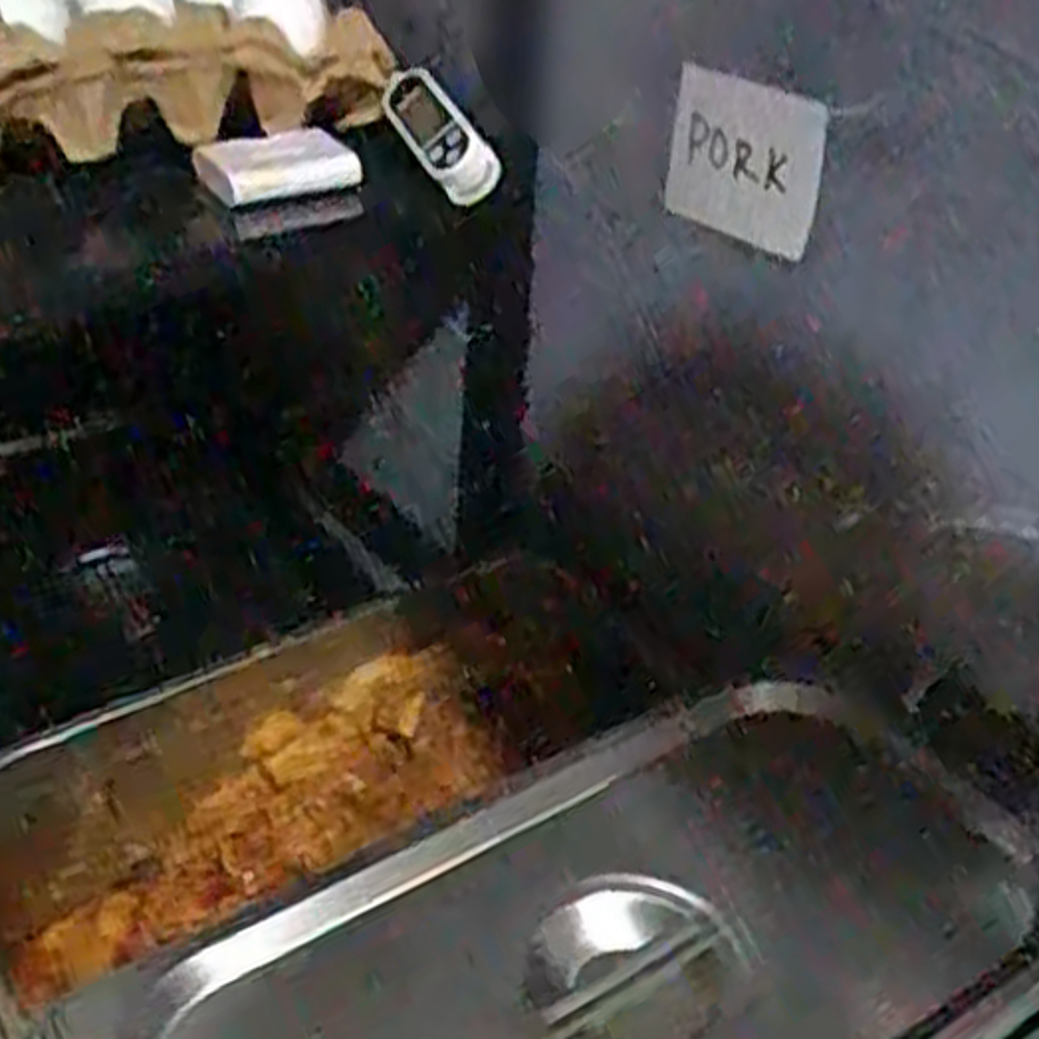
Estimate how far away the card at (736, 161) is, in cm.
51.6
